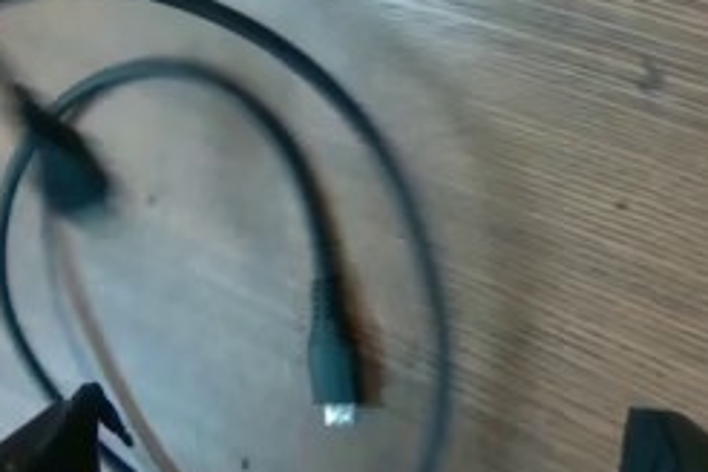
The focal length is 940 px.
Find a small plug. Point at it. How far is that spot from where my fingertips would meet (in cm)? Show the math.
Where the fingertips would meet: pixel (368, 453), depth ≈ 9.5 cm
Small plug: pixel (338, 387), depth ≈ 28.8 cm
Ahead = object depth - fingertip depth = 28.8 - 9.5 = 19.3 cm
Right of the fingertips ≈ -1.0 cm
Down from the fingertips ≈ 5.1 cm
Total distance = √(ahead² + right² + down²) = √(19.3² + (-1.0)² + 5.1²) = 20.0 cm
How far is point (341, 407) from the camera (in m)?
0.291
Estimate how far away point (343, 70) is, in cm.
28.5
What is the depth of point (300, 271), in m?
0.298
